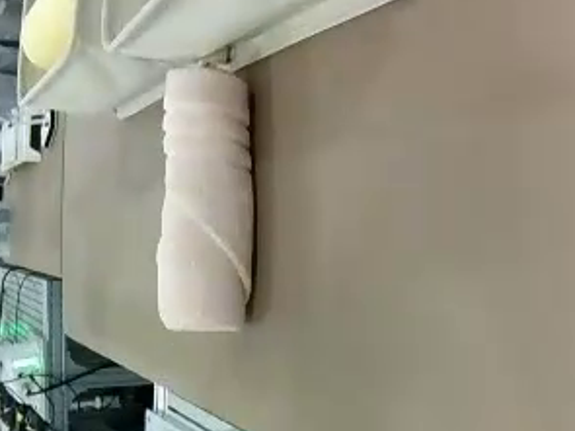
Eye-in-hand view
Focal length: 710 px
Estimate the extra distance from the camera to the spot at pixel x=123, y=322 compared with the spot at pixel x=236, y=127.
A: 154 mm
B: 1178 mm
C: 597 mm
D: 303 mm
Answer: D
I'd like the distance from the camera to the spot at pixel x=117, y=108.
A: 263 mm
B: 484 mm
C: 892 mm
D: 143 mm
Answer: C
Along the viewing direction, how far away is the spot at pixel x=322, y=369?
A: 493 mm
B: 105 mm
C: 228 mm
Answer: A
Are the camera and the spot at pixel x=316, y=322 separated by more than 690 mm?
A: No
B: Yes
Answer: A
